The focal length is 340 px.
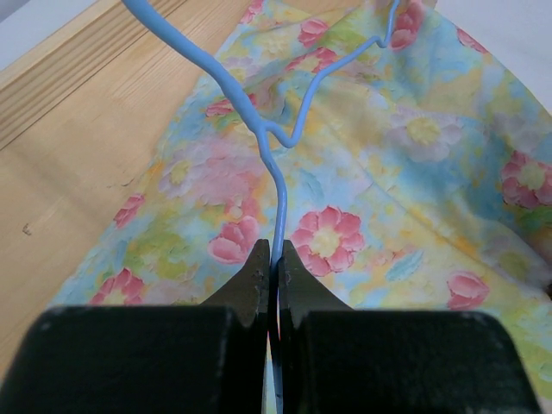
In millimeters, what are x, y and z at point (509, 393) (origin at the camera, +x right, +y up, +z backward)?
(21, -17, -30)

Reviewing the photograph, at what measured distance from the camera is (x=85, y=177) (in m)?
0.298

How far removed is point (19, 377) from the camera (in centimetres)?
3.2

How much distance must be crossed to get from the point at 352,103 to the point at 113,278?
0.676 ft

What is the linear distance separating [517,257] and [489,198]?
4.6 centimetres

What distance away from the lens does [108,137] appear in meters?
0.311

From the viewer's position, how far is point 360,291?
0.223 meters

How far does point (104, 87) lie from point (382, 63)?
260mm

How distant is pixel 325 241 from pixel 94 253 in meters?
0.157

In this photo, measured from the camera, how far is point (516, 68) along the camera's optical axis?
1.105ft

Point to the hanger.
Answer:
(278, 185)

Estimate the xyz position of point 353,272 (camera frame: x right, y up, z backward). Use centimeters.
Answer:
(5.2, -4.5, -22.5)

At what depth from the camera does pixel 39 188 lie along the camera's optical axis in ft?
0.967

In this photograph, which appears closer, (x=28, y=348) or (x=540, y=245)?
(x=28, y=348)

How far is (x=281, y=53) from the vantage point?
0.330 metres

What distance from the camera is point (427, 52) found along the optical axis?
0.881ft

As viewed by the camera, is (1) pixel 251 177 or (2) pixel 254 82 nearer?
(1) pixel 251 177

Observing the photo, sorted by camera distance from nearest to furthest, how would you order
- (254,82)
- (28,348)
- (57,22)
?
(28,348)
(254,82)
(57,22)
